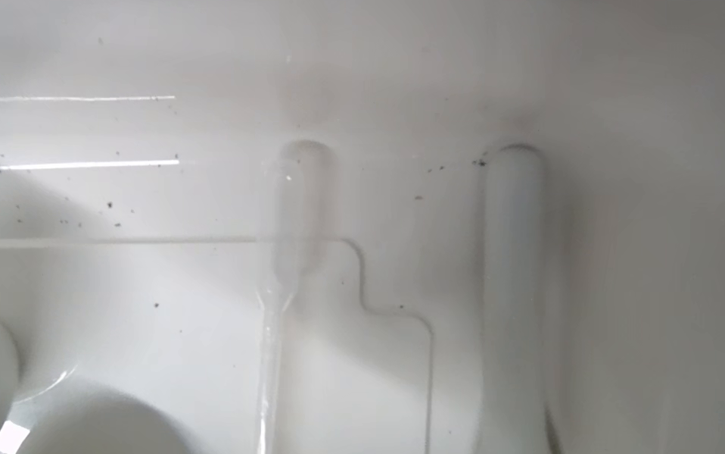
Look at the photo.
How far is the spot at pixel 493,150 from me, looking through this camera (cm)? 14.6
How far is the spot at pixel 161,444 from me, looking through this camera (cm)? 13.8
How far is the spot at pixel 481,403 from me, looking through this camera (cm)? 15.4
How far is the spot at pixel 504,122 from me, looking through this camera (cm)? 14.6
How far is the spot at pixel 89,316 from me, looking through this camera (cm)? 13.0
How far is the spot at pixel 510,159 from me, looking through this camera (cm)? 14.6
